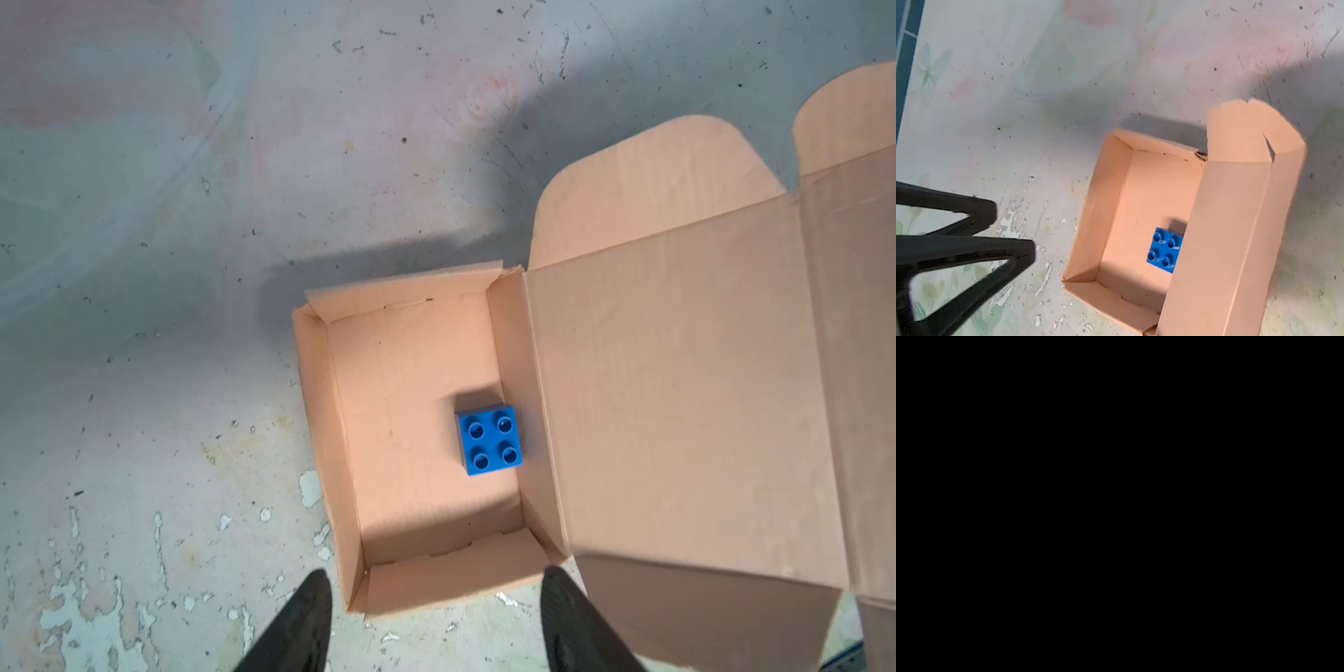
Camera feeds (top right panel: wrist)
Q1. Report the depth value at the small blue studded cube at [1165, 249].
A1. Roughly 308 mm.

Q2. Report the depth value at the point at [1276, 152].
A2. Roughly 164 mm.

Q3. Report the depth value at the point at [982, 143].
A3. Roughly 580 mm.

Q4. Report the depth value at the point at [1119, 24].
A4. Roughly 447 mm.

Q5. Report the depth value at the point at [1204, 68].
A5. Roughly 349 mm.

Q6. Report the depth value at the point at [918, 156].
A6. Roughly 694 mm.

